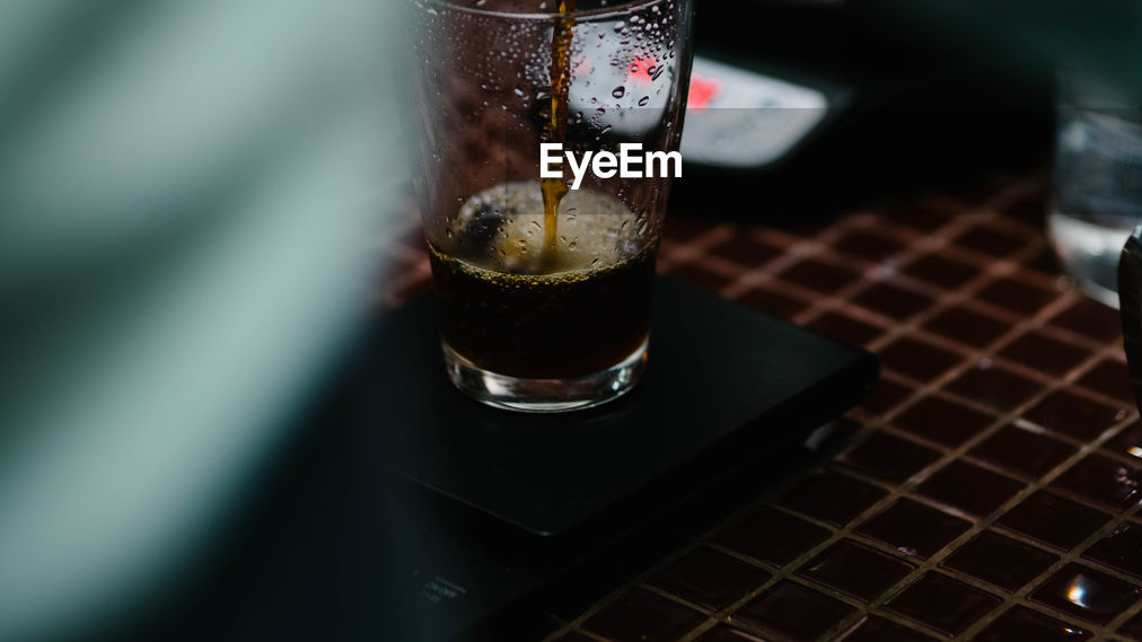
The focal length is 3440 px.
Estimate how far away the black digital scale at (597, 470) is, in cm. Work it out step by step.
Opposite edges: (372, 374), (877, 374)
Physical size ≈ 13.8 cm
Size in the image = 877 - 372 = 505 px
Depth = focal length · physical size / size in the image = 3440 · 13.8 / 505 = 94.0 cm
